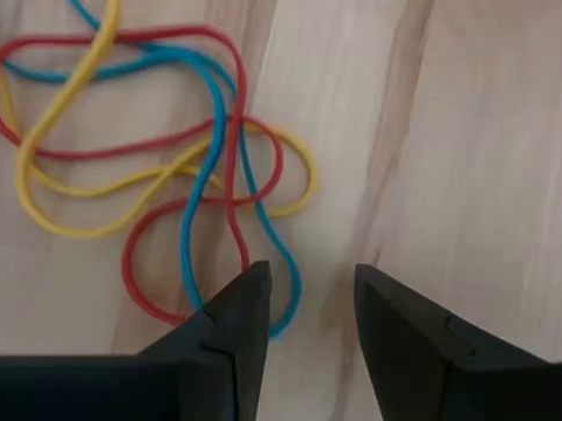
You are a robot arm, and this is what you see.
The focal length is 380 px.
- Find the depth of the spot at x=8, y=69. (in centimeters)
- approx. 11.0 cm
- How far off is the spot at x=40, y=202 from the spot at x=8, y=69 in centimeters?
- approx. 4.0 cm
- What's the spatial distance between the spot at x=22, y=262 and the spot at x=24, y=220 in centimeters?
- approx. 1.2 cm
- Measure the straight-line distance from the spot at x=315, y=91 to the spot at x=276, y=395. (in centimeters)
- approx. 9.2 cm
- What's the depth of the spot at x=315, y=91 in this frame in centimeters?
- approx. 11.6 cm
- For this image, is the spot at x=434, y=160 less than 6 cm away from the camera?
- nope
- how far away is the spot at x=22, y=262 from the camera in this shot
(in centimeters)
- approx. 10.9 cm
- distance camera the spot at x=276, y=395
(in centimeters)
- approx. 11.2 cm
